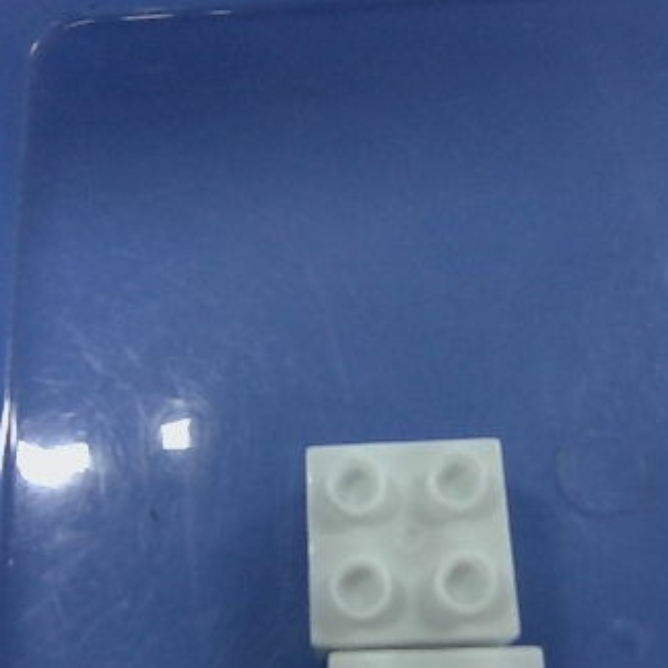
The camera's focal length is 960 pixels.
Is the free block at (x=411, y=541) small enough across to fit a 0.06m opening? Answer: yes
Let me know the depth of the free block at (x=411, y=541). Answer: 6in
